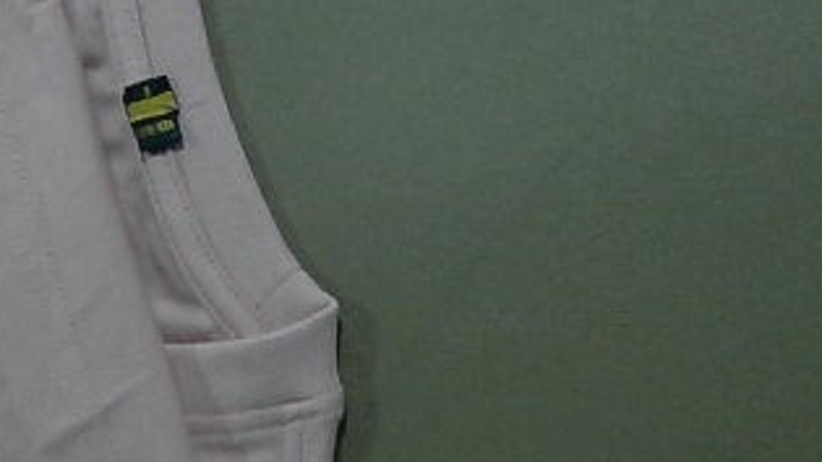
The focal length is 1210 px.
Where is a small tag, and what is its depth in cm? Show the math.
Pixel: (150, 103)
Edges: (143, 81), (166, 150)
Apparent size = √((166 − 143)² + (150 − 81)²) = 73 px
Physical size ≈ 1.8 cm
Distance from the camera = focal length × physical size / apparent size = 1210 × 1.8 / 73 = 29.8 cm
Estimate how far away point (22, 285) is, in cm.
28.1
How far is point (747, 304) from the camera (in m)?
0.25
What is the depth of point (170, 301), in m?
0.28
